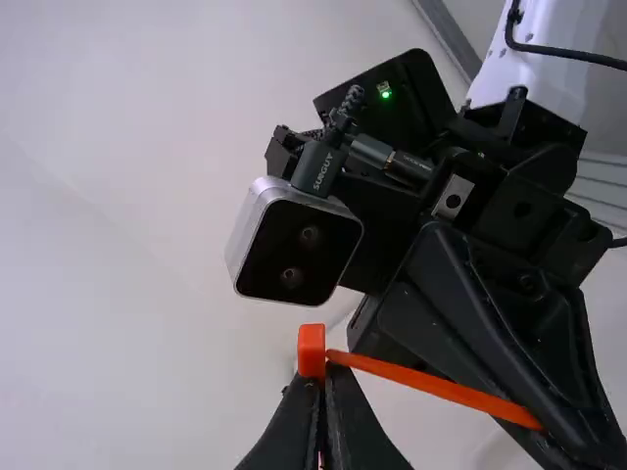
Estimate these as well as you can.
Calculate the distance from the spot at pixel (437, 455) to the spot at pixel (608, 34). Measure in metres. ~0.856 m
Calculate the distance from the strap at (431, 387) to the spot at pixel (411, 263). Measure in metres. ~0.058 m
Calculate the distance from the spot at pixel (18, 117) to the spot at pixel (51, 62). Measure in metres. ~0.128 m
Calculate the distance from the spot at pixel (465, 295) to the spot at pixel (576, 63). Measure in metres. ~0.221 m
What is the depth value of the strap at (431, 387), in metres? ~0.092 m
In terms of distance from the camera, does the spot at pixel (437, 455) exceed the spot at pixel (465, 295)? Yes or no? Yes
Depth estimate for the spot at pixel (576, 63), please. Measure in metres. ~0.246 m
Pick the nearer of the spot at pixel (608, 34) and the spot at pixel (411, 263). The spot at pixel (411, 263)
